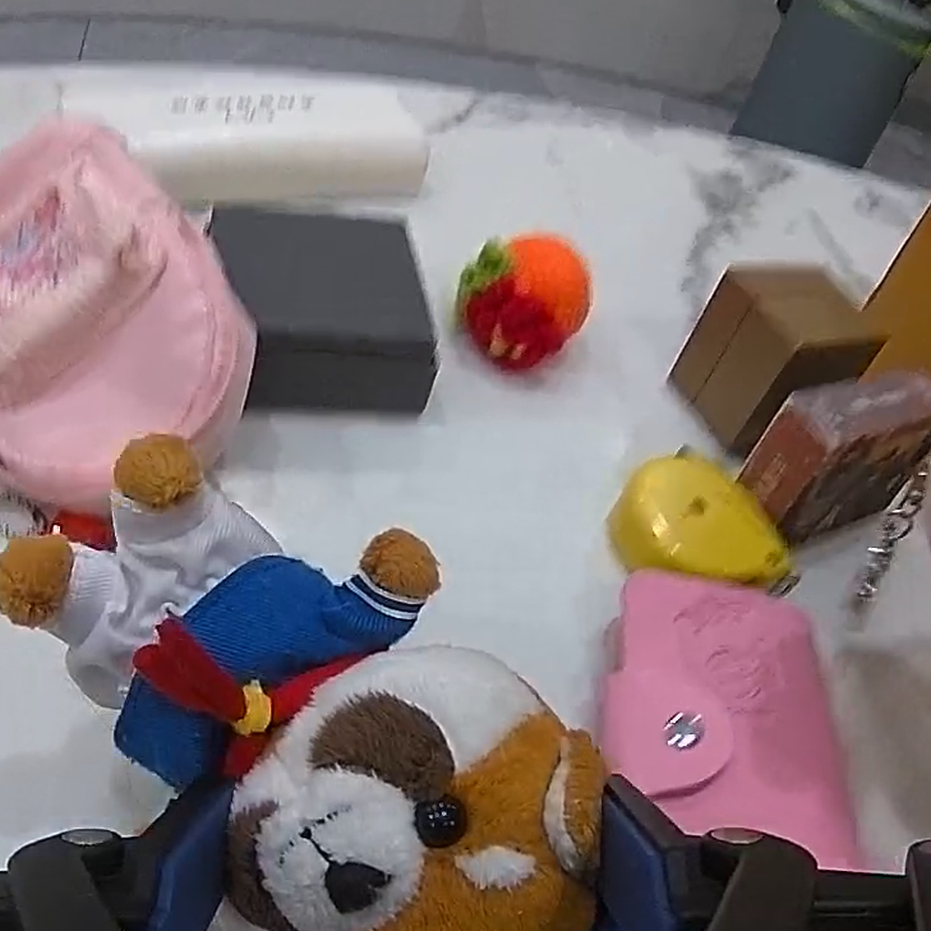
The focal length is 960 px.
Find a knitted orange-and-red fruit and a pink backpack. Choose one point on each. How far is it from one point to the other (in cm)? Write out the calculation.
Knitted orange-and-red fruit: at (526, 300), depth ~ 31.5 cm
Pink backpack: at (73, 300), depth ~ 23.0 cm
Offset across the image ~ 12.7 cm
Depth offset = 31.5 - 23.0 = 8.5 cm
Total distance = sqrt(offset across the image**2 + depth offset**2) = sqrt(12.7**2 + 8.5**2) = 15.3 cm
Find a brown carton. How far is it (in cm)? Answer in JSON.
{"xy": [768, 339], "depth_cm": 30.4}
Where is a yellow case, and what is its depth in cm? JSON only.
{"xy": [694, 525], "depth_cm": 27.7}
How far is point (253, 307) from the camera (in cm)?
28.5
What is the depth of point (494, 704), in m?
0.13
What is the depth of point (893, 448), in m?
0.30
